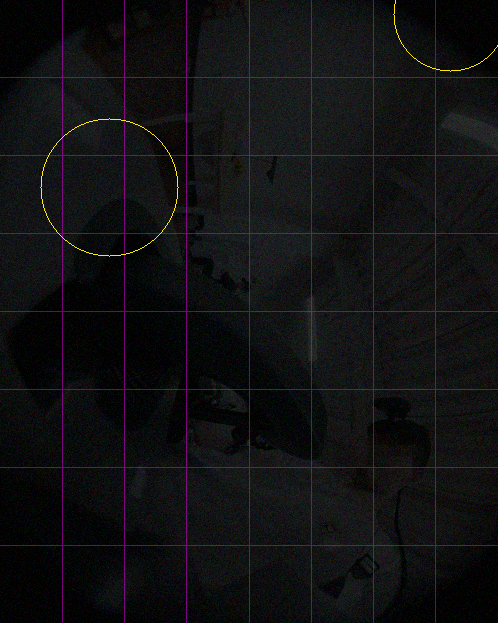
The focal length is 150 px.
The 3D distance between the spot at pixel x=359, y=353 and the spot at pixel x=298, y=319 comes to 2.2 m.
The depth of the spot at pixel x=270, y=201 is 1.9 m.
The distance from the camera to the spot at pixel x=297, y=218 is 2.1 m.
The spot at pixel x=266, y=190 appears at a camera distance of 1.8 m.
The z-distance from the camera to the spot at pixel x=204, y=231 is 2.2 m.
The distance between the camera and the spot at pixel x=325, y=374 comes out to 2.6 m.
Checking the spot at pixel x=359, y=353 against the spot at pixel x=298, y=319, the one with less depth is the spot at pixel x=359, y=353.
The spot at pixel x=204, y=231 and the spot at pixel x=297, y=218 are 1.6 m apart.
